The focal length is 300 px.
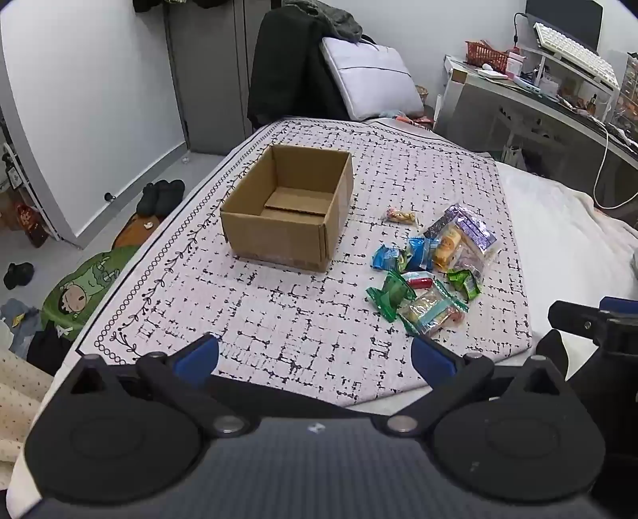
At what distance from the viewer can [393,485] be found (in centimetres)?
4.0

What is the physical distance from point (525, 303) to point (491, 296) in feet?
0.23

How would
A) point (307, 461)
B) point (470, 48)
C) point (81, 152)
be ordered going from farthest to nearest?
1. point (81, 152)
2. point (470, 48)
3. point (307, 461)

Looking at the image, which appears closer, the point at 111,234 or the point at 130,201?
the point at 111,234

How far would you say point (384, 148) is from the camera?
68.0cm

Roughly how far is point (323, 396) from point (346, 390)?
2.7cm

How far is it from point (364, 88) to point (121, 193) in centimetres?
123.1

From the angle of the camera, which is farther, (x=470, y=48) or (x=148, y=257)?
(x=470, y=48)

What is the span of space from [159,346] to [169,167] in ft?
4.88

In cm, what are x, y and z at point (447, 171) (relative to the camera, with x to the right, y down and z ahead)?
(30.4, -21.7, 61.2)

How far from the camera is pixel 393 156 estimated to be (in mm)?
657

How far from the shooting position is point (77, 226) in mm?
1037

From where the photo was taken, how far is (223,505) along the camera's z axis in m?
0.04

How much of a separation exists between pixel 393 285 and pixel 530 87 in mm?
706

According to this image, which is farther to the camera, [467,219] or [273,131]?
[273,131]

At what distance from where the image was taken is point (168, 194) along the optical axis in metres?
1.24

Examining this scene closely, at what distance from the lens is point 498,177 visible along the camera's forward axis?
2.015 ft

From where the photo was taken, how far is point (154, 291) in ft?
1.37

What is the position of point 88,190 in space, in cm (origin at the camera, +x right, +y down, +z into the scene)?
(-105.6, -35.3, 104.8)

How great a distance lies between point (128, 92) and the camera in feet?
3.44

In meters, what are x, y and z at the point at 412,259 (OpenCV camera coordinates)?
(0.135, -0.009, 0.402)

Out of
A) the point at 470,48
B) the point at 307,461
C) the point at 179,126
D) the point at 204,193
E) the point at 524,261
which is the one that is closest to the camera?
the point at 307,461

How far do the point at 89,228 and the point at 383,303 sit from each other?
1377 millimetres
